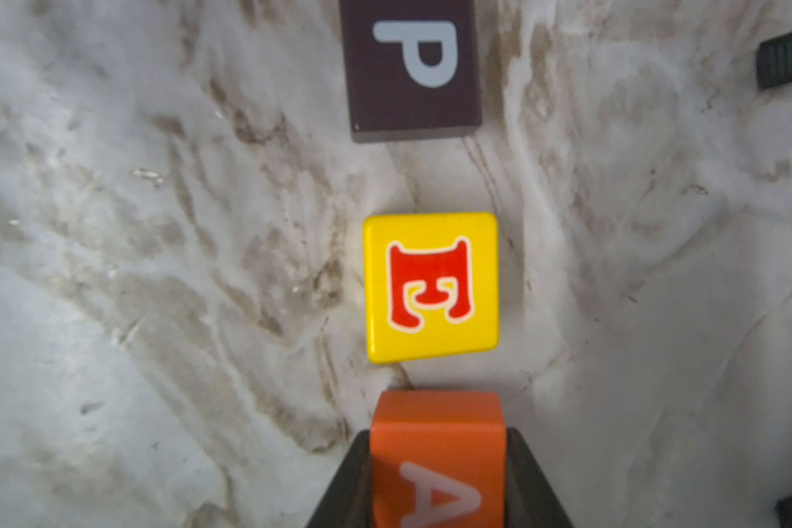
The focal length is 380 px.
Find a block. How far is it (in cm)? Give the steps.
Location: (429, 256)
Edges: (429, 214), (434, 356)
Apparent size = sqrt((434 - 429)**2 + (356 - 214)**2) = 142 px
Real size ~ 2.9 cm
Distance from the camera = focal length * real size / apparent size = 380 * 2.9 / 142 = 7.8 cm
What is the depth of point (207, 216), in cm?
8.8
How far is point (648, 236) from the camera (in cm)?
11.3
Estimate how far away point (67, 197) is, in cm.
8.2
